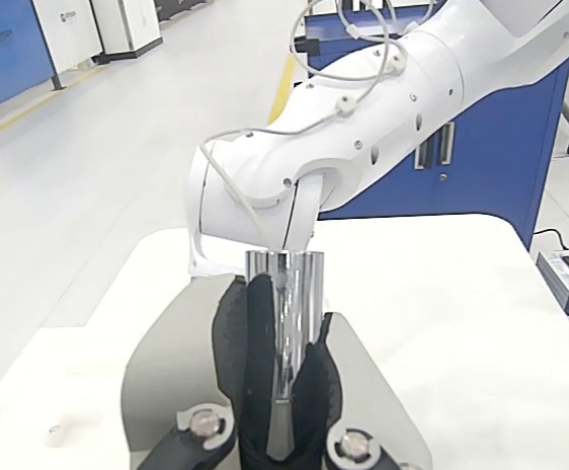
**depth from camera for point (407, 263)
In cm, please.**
68.9 cm.

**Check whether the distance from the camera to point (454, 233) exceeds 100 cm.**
Nope.

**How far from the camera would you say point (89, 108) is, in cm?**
442.6 cm.

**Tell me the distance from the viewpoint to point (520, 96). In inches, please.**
49.6 in.

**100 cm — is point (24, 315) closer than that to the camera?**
Nope.

